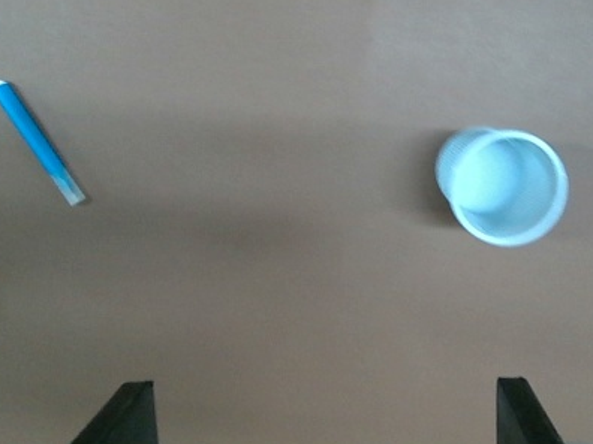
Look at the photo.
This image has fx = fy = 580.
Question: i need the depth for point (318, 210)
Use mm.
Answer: About 550 mm from the camera.

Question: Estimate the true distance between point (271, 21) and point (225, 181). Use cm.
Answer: About 15.4 cm.

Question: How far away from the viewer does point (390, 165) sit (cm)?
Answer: The depth is 53.1 cm.

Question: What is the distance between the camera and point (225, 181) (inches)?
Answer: I'd say 21.9 in.

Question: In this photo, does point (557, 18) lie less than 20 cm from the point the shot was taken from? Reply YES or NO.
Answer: NO

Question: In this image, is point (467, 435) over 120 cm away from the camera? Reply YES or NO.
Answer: NO

